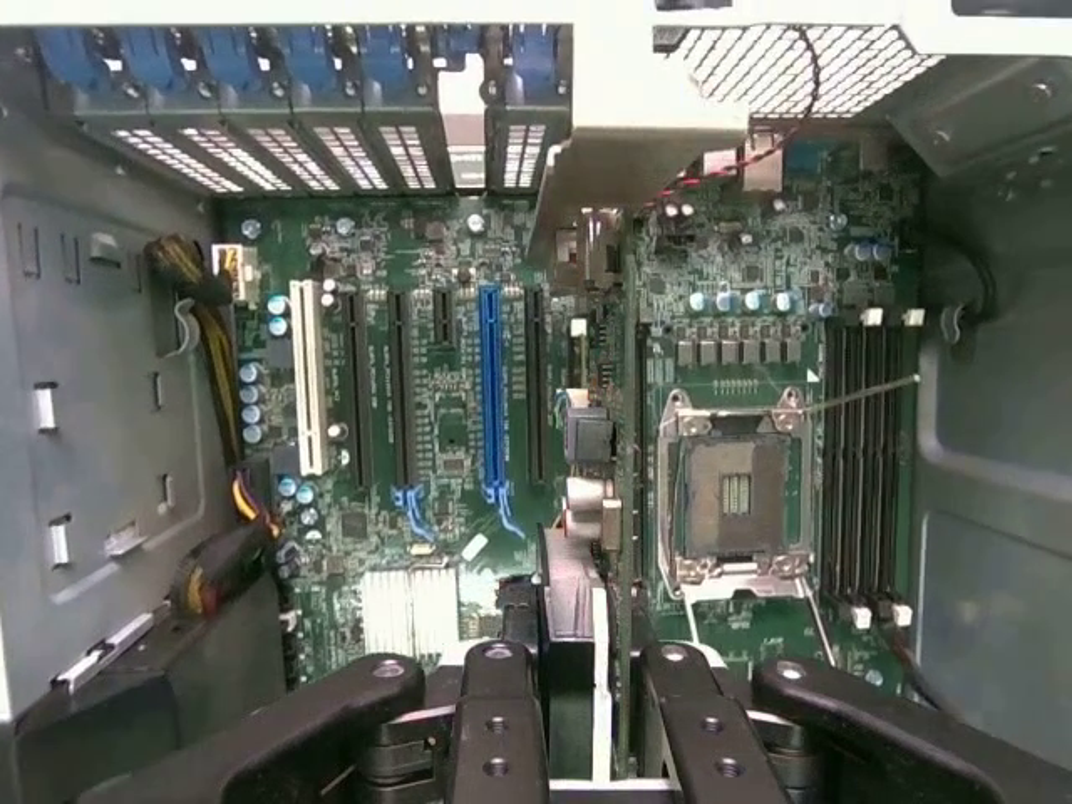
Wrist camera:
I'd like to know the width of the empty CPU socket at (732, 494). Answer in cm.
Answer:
5.1
